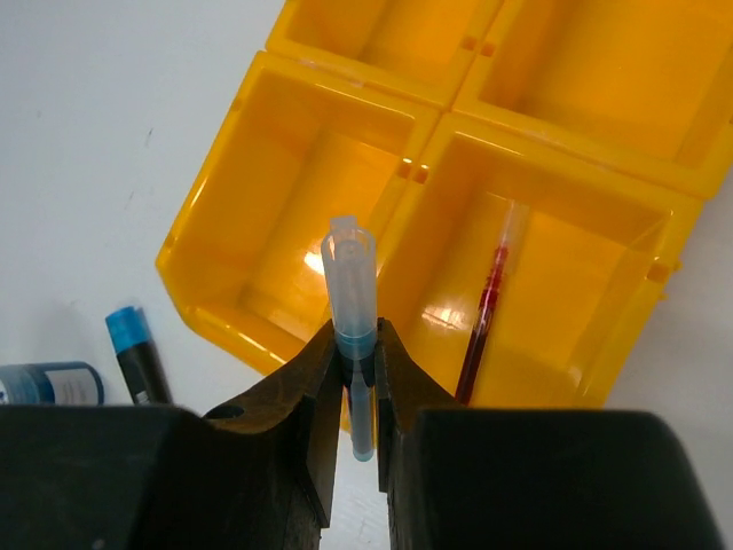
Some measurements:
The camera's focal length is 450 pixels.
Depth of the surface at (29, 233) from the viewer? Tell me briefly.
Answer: In this image, the depth of the surface at (29, 233) is roughly 409 mm.
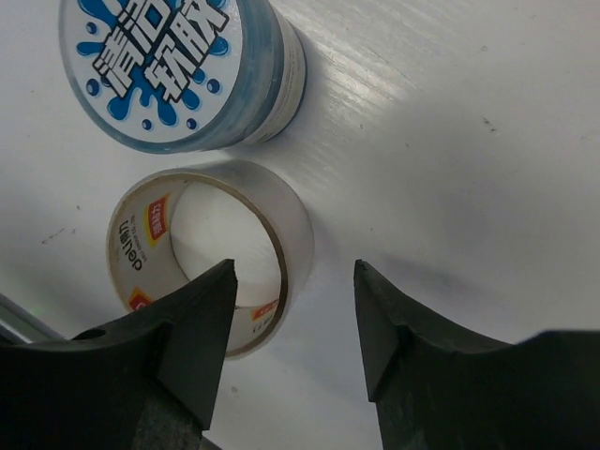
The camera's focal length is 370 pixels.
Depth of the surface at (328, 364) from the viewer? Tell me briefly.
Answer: In this image, the depth of the surface at (328, 364) is roughly 198 mm.
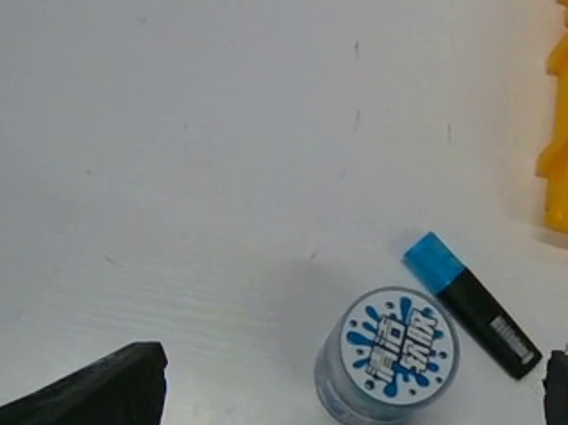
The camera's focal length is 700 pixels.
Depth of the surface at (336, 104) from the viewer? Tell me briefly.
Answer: In this image, the depth of the surface at (336, 104) is roughly 477 mm.
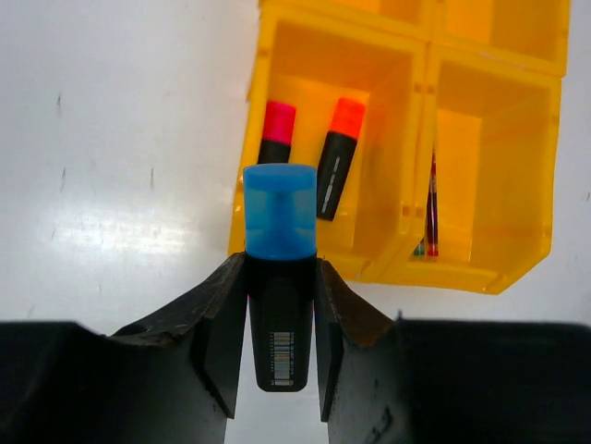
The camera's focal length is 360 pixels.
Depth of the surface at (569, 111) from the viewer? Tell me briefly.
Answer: In this image, the depth of the surface at (569, 111) is roughly 382 mm.
